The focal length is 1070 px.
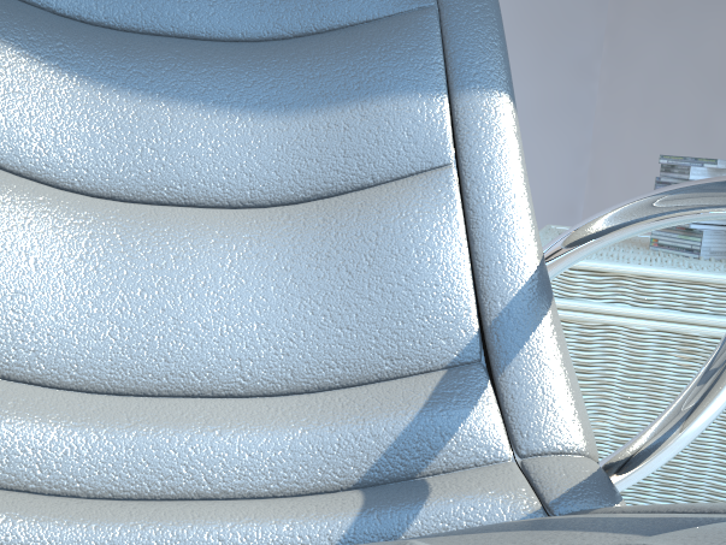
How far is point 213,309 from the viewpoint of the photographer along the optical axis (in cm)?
93

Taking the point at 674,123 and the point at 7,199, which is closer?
the point at 7,199

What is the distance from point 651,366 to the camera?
168 centimetres

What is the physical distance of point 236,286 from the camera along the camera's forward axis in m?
0.94

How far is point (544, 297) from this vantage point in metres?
0.98

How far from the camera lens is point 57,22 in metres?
1.03

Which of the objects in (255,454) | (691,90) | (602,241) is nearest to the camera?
(255,454)

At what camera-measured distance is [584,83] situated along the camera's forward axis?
399 cm

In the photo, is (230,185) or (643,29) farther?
(643,29)

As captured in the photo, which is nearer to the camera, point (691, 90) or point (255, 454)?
point (255, 454)

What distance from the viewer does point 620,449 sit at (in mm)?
919

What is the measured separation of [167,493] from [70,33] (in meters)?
0.47

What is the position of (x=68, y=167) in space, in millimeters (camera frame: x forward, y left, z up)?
(958, 264, 94)

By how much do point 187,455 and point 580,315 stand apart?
3.23 ft

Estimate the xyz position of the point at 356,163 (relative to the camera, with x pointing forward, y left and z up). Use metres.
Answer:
(1.03, 0.01, 0.10)

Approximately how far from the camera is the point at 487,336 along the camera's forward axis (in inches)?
37.4

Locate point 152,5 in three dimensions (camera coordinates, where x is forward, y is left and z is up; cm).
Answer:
(108, 21, 27)

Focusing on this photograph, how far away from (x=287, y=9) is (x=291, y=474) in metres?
0.51

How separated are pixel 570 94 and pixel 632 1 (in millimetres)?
382

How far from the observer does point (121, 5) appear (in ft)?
3.51

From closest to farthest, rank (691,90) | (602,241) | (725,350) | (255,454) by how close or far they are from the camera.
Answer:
(725,350) → (255,454) → (602,241) → (691,90)

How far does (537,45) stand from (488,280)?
3.10 metres

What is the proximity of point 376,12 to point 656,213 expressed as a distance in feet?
1.30
